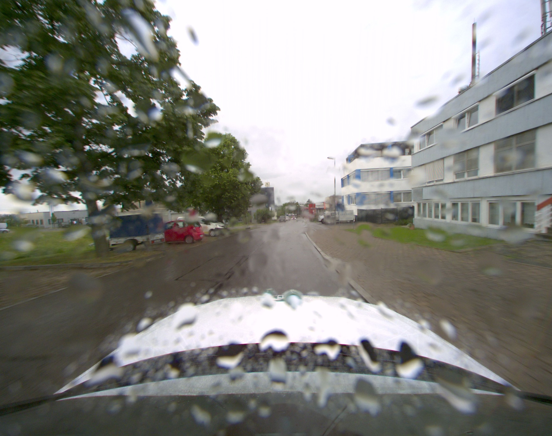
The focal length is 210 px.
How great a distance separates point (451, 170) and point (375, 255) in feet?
45.5

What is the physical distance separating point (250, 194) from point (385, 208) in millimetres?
16461

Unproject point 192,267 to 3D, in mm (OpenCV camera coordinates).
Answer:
(-2736, 1559, 6438)

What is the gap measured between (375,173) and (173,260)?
28.3 meters

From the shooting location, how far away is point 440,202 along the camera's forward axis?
1724cm

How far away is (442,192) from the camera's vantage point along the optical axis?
16.7 m

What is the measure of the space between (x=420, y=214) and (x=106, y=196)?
24356mm

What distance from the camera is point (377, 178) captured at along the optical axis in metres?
28.8

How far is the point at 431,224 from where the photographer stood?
60.3ft

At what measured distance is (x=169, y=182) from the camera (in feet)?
35.9

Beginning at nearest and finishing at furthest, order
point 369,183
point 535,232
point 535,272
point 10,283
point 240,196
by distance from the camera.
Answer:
point 535,272, point 10,283, point 535,232, point 240,196, point 369,183

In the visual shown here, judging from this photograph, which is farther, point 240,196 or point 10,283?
point 240,196

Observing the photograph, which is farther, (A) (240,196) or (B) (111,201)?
(A) (240,196)

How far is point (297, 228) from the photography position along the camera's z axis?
86.3 feet

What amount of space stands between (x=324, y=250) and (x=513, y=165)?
1389 cm

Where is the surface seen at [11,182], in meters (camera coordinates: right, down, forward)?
(-8.12, -1.01, 6.25)

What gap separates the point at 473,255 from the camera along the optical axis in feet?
20.2

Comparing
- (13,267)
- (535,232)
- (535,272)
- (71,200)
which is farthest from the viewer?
(71,200)

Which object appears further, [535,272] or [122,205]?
[122,205]

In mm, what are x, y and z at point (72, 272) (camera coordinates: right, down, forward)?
(-6283, 1654, 6244)

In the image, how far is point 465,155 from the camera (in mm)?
14382

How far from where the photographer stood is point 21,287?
192 inches

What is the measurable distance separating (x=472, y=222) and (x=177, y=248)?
62.2 ft
